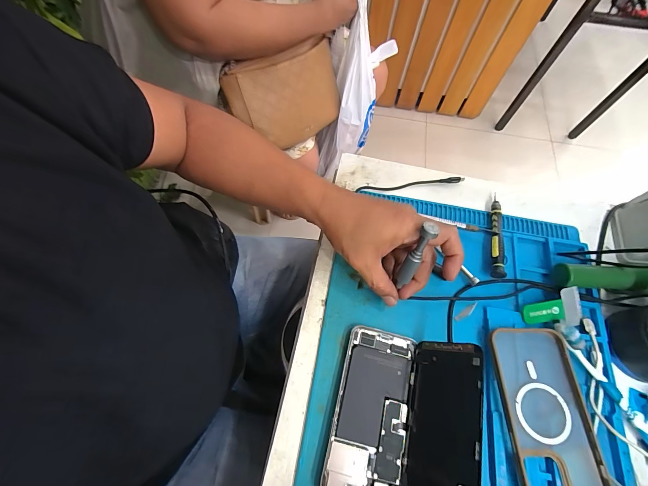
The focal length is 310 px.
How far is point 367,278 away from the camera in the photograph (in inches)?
12.78

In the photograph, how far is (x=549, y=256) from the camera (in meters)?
0.397

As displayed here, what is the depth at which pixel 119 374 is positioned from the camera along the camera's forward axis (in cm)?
26.3

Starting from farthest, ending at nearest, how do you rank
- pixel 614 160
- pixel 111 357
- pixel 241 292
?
pixel 614 160 → pixel 241 292 → pixel 111 357

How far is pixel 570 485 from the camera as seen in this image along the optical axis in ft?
0.951

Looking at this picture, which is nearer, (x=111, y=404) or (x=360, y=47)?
(x=111, y=404)

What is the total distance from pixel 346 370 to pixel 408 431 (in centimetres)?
8.2

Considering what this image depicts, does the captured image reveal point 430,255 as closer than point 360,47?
Yes

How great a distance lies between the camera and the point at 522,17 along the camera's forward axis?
113.9cm

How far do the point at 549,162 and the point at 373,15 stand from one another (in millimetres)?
1013

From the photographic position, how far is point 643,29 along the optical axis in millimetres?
1061

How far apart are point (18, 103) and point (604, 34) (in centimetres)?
255.4

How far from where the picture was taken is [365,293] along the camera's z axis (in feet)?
1.220

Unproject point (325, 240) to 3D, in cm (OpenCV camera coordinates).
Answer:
(0.2, -0.4, 39.7)

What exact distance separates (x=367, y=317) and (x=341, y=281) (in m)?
0.052

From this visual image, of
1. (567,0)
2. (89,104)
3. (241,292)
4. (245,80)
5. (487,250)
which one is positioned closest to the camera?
(89,104)

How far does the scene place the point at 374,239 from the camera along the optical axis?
0.303m

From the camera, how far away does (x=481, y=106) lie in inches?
58.05

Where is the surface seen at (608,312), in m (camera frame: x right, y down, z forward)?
(0.348, 0.085, 0.378)

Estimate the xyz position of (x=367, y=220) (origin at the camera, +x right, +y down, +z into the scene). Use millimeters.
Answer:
(43, -22, 301)

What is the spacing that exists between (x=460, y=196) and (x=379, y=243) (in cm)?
20.2

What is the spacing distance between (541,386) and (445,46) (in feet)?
4.505

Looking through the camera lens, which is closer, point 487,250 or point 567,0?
point 487,250
